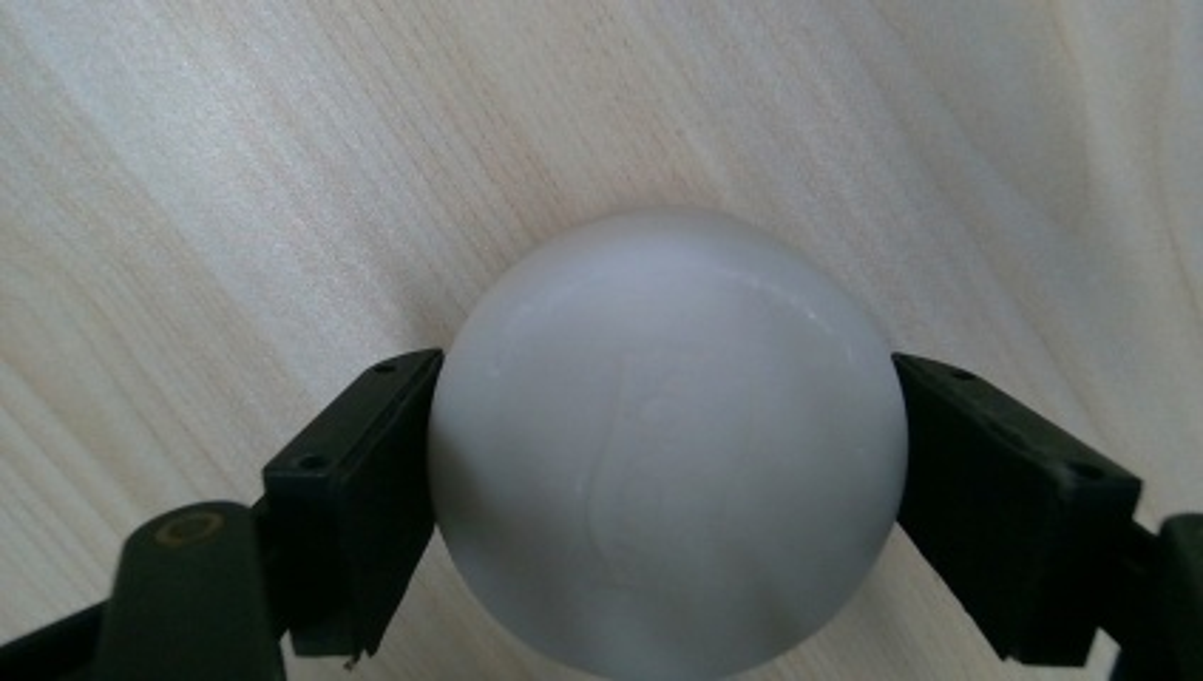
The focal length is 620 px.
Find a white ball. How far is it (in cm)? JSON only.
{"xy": [671, 418], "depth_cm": 7.1}
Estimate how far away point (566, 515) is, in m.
0.074
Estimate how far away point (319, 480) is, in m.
0.062
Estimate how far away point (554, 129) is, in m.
0.101
